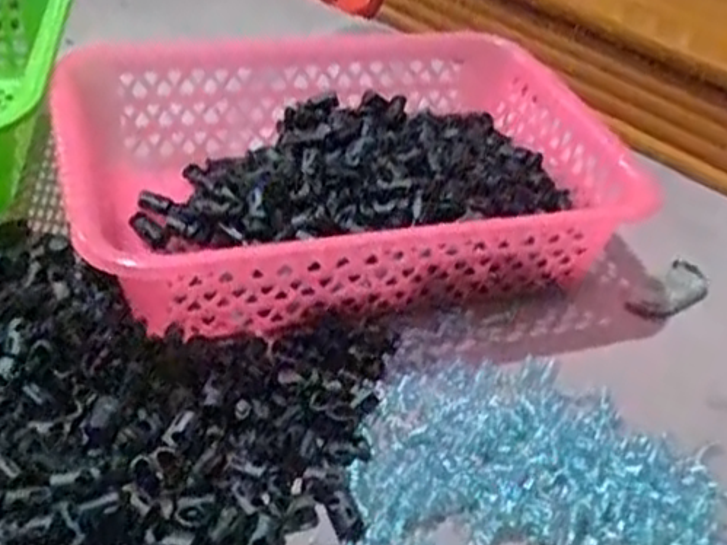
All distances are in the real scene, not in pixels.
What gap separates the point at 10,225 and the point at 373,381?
0.789ft

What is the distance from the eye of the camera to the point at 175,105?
1.904 ft

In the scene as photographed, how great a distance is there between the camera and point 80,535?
36.8cm

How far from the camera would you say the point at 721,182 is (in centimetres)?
141.6

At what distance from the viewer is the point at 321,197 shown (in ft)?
1.718

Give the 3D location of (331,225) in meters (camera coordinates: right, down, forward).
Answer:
(-0.018, -0.026, 0.512)

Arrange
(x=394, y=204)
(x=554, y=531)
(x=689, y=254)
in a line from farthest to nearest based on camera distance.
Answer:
1. (x=689, y=254)
2. (x=394, y=204)
3. (x=554, y=531)

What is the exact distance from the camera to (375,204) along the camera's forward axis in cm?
51.2

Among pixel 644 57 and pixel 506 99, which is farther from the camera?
pixel 644 57

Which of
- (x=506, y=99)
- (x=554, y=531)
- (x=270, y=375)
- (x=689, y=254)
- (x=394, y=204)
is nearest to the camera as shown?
(x=554, y=531)

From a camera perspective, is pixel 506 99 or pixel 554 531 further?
pixel 506 99

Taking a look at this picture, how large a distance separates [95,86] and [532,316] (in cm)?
29.6

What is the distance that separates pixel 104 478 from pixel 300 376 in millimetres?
108

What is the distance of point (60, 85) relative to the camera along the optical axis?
0.508 meters

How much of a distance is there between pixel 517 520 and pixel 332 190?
214 millimetres

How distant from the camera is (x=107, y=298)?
1.492 feet

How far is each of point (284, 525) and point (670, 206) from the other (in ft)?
1.183

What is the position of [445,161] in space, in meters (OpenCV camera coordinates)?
(0.048, -0.066, 0.544)

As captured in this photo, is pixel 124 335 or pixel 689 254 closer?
pixel 124 335

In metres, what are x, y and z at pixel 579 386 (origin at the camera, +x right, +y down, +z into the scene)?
(0.113, 0.060, 0.486)

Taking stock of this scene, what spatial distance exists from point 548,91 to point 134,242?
0.942 ft

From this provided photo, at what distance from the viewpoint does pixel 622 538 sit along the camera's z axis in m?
0.405

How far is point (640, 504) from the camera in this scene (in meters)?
0.414
